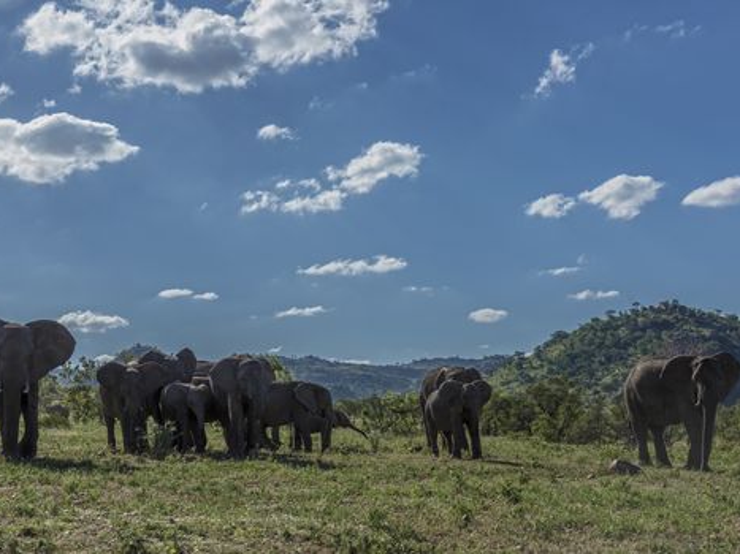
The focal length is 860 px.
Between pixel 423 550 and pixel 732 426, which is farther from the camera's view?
pixel 732 426

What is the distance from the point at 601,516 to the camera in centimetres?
1896

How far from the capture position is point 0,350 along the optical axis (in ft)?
83.9

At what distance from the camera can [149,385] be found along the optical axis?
32.8 metres

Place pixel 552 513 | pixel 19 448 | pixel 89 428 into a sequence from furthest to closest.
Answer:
pixel 89 428 > pixel 19 448 > pixel 552 513

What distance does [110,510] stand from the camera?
17255mm

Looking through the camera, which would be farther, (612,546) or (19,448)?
(19,448)

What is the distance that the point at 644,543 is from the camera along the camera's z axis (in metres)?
16.9

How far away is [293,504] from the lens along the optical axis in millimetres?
19133

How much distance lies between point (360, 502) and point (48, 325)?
44.7 ft

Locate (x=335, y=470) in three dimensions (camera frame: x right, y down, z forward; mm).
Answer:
(-1039, 5769, 25481)

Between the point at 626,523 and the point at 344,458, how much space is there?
44.4ft

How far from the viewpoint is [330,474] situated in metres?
24.5

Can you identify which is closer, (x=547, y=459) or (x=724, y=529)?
(x=724, y=529)

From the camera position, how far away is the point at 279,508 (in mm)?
18547

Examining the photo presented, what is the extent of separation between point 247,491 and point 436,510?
4.72 m

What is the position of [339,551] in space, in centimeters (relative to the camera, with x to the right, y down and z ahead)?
(-53, 486, 1515)

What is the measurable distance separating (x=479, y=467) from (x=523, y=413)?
41.3 meters

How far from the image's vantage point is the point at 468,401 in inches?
1281

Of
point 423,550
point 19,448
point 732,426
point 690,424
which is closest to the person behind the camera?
point 423,550

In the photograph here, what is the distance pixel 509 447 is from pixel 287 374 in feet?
117

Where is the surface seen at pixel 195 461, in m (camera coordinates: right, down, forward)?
(-5.45, 5.78, 26.71)

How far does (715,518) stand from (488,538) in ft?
19.9
